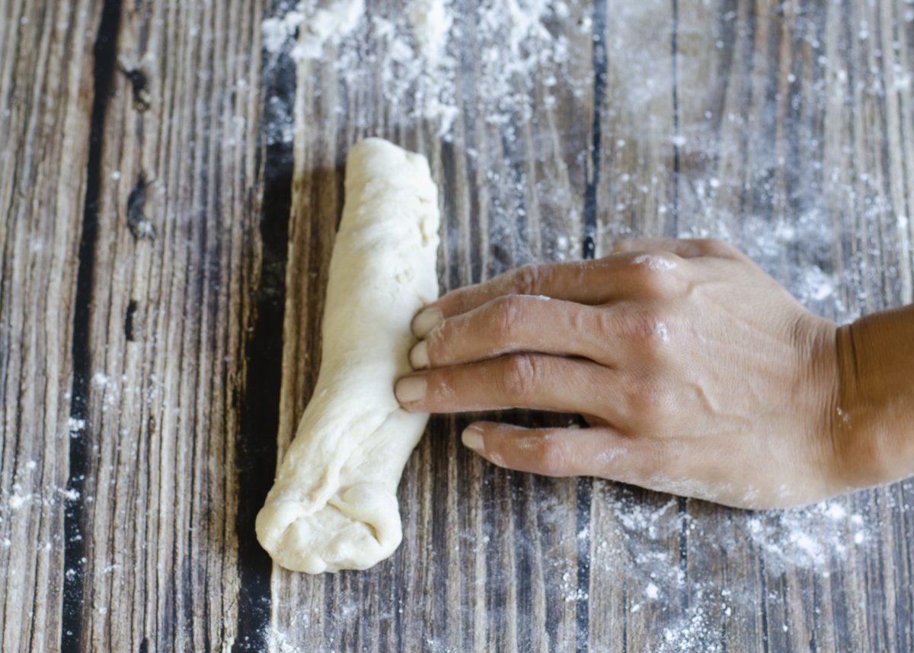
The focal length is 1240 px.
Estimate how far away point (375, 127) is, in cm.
56.6
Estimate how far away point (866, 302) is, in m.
0.558
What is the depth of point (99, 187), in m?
0.548
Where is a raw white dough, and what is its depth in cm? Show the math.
Position in the image: (359, 372)
Edges: (323, 570), (399, 149)
Apparent size = √((399 − 323)² + (570 − 149)²) = 428 px
Actual size ≈ 17.0 cm
Depth = focal length × actual size ÷ apparent size = 1240 × 17.0 ÷ 428 = 49.3 cm
